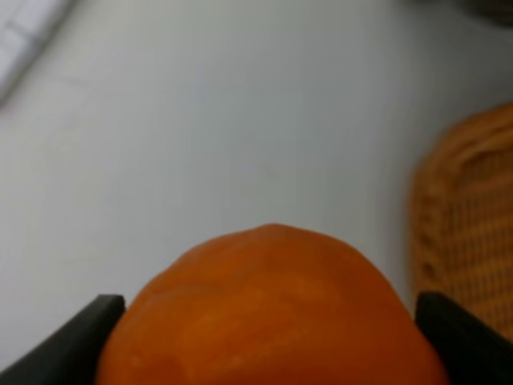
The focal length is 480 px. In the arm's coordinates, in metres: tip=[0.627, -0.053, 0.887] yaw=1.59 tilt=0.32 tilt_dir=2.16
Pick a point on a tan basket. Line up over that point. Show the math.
Tan basket: pixel (462, 194)
Spot straight below the gripper: (189, 195)
Error right in the image ~ 0.141 m
Error up in the image ~ -0.001 m
Image right, in the arm's axes = (cos(yaw), sin(yaw)) = (cos(1.59), sin(1.59)) = (-0.019, 1.000)
Image up, in the arm's axes = (-sin(yaw), cos(yaw)) = (-1.000, -0.019)
Move = error right * image right + error up * image up = 0.141 * (-0.019, 1.000) + (-0.001) * (-1.000, -0.019) = (-0.002, 0.141) m
New position = tip + move = (0.627, -0.053) + (-0.002, 0.141) = (0.625, 0.088) m
Length of the move = sqrt((-0.002)**2 + 0.141**2) = 0.141 m
Lined up to begin with (within 0.02 m)? 0.141 >= 0.02, so no
